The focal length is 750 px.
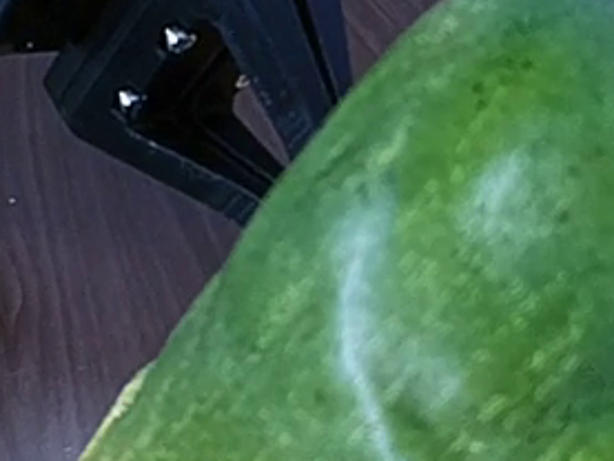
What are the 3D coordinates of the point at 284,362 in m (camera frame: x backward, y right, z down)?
(-0.062, -0.002, 0.011)

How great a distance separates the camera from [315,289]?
0.06 meters

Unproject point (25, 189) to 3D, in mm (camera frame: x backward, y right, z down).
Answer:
(-562, -220, -30)

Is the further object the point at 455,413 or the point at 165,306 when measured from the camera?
the point at 165,306

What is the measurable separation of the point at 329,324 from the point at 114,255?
0.47 meters

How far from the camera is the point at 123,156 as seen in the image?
17.6 cm

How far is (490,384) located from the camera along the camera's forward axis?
5.6cm

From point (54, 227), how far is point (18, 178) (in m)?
0.07

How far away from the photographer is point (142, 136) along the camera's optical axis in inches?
6.79

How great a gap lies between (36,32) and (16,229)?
41.9 cm

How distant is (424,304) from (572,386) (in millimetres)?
13

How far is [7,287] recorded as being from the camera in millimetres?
511

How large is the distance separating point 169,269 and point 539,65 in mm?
447

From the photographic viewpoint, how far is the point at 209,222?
50.6 cm

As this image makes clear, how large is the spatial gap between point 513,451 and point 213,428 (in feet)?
0.08

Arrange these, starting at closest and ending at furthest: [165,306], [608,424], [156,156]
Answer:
[608,424]
[156,156]
[165,306]

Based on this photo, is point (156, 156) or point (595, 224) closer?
point (595, 224)

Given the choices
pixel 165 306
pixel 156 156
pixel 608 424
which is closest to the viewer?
pixel 608 424

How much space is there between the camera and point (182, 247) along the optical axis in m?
0.50

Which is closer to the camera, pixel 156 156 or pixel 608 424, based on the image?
pixel 608 424

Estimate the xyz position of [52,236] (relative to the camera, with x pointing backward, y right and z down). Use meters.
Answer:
(-0.529, -0.186, 0.006)

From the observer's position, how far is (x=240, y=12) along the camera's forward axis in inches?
5.83

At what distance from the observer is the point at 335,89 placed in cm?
16.4
